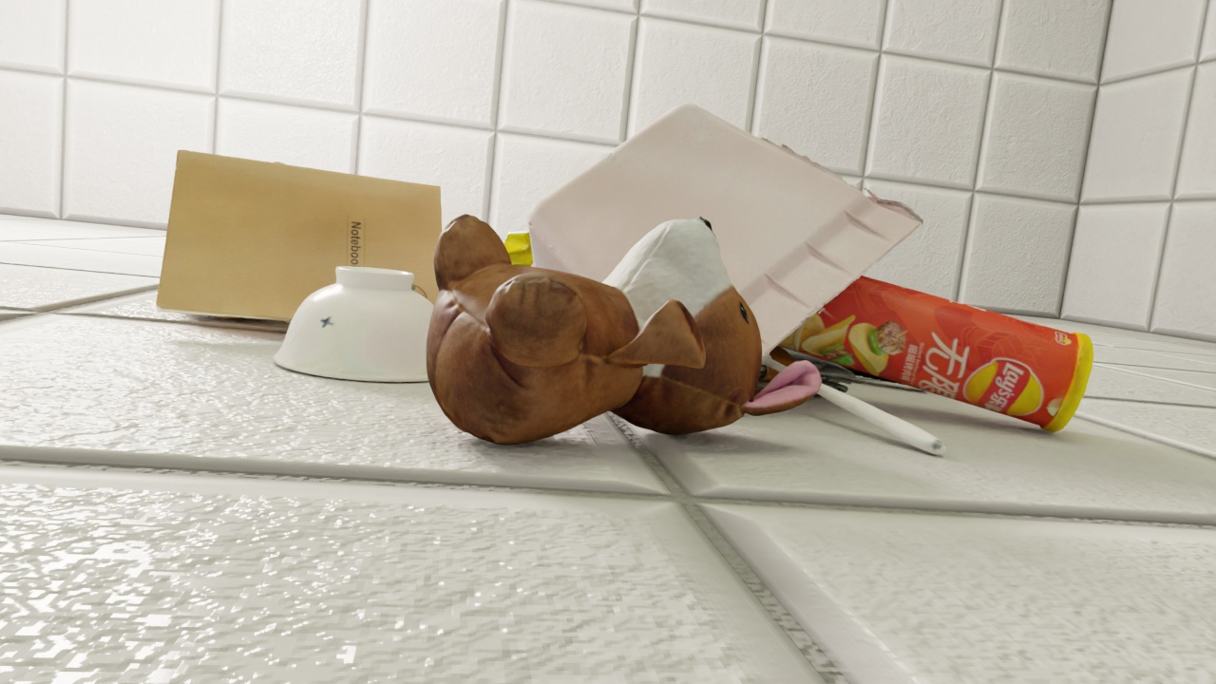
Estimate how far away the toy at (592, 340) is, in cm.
44.3
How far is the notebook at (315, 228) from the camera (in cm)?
68.8
